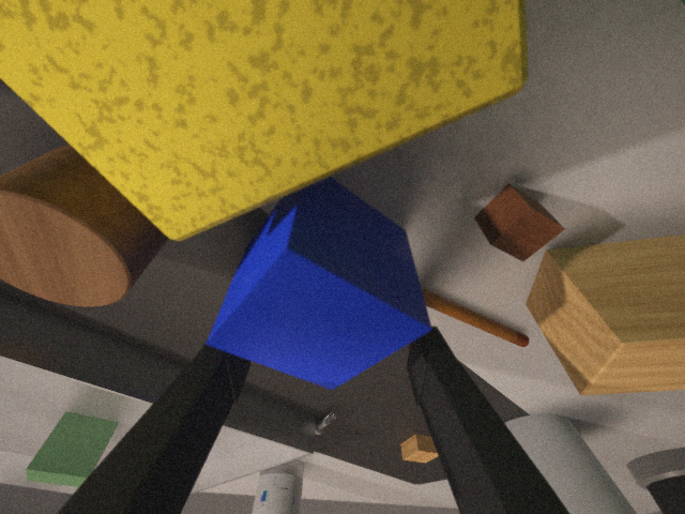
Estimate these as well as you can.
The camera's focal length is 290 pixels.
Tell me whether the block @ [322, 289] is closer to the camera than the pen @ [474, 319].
yes
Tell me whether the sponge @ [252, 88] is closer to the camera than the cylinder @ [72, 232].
yes
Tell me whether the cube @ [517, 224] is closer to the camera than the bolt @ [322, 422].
yes
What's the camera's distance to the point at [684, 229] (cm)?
Roughly 12.2 cm from the viewpoint.
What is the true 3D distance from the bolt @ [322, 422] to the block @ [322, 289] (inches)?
The distance is about 8.3 in.
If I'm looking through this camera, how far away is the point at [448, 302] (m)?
About 0.147 m from the camera.
